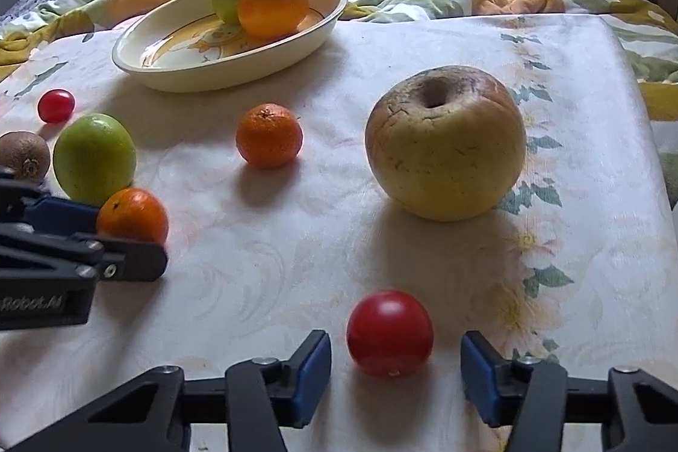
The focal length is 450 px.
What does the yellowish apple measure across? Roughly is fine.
65 millimeters
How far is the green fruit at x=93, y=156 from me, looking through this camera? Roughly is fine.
197 millimeters
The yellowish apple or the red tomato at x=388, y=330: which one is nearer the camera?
The red tomato
